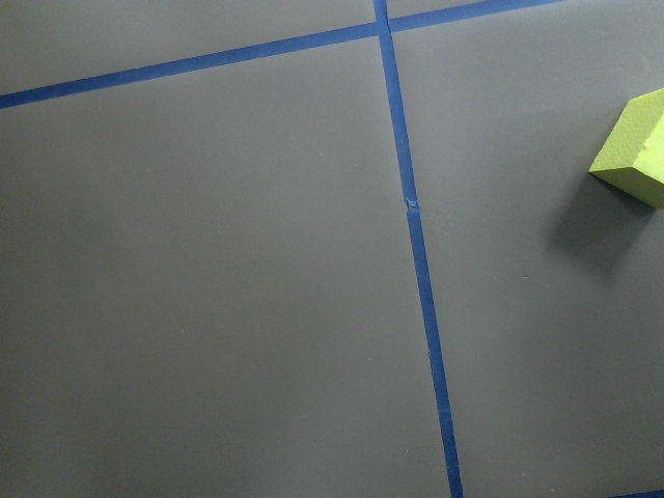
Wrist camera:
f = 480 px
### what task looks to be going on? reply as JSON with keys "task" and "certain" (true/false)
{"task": "possibly picking up or placing a yellow-green block on a surface marked with blue tape", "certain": false}

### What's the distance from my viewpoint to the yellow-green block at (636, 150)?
That's 30.7 cm.

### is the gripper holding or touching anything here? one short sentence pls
No gripper is visible in this view, and nothing appears to be held.

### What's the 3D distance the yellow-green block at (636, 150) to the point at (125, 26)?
It's about 37.0 cm.

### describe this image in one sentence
A plain grey surface is divided by strips of blue tape, with part of a yellow-green block at the right edge casting a shadow.

